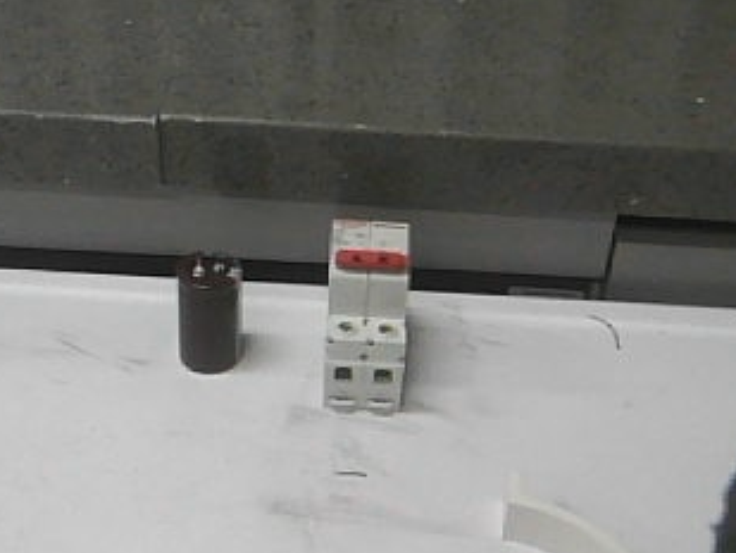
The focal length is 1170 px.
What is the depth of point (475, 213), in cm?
59.0
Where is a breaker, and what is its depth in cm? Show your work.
Pixel: (370, 251)
Edge pixels: (363, 407), (372, 222)
Span in pixels = √((372 − 363)² + (407 − 222)²) = 185 px
Physical span ≈ 8.4 cm
Distance from the camera = focal length × physical span / span in pixels = 1170 × 8.4 / 185 = 53.1 cm
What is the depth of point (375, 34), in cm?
64.6
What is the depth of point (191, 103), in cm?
57.1
